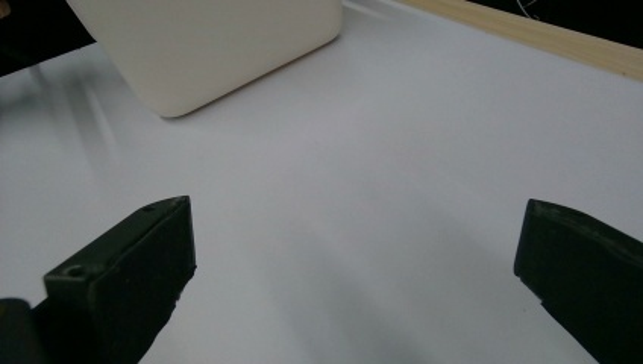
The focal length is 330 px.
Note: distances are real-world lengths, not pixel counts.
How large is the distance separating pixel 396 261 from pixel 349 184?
0.071m

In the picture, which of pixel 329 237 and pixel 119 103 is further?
pixel 119 103

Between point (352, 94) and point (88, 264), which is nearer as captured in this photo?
point (88, 264)

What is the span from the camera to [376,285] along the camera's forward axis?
19.5 centimetres

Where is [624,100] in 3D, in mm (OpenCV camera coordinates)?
(248, -66, 268)

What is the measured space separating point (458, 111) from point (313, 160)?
0.443ft

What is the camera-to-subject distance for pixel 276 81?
36.0 cm

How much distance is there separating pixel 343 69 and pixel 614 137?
24.2 centimetres

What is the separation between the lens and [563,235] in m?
0.073

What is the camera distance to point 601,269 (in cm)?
6.6

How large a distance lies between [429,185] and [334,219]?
74 millimetres

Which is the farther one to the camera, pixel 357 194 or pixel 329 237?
pixel 357 194

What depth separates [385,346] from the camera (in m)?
0.173

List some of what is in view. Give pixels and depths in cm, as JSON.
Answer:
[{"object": "bin", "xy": [211, 46], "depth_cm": 30.3}]

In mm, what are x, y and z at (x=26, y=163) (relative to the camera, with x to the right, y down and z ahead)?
(-292, -19, 325)

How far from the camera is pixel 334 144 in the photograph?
0.281 meters

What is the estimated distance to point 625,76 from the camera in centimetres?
28.8

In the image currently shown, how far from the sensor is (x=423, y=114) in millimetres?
291
